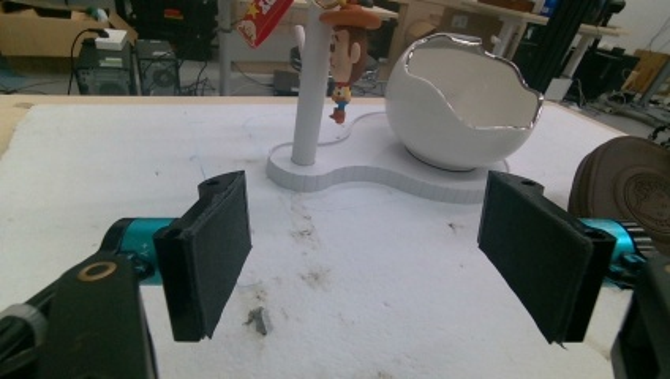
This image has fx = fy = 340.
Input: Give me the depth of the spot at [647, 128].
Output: Somewhere near 3.076 m.
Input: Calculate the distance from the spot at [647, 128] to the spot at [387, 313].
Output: Roughly 4.059 m.
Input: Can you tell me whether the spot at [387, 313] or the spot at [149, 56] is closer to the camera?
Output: The spot at [387, 313] is nearer.
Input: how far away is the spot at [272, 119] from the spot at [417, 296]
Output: approx 0.254 m
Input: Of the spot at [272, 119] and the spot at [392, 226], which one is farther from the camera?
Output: That would be the spot at [272, 119].
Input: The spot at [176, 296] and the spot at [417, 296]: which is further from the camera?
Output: The spot at [417, 296] is farther.
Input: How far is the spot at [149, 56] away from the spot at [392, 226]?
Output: Around 1.550 m, point to point.
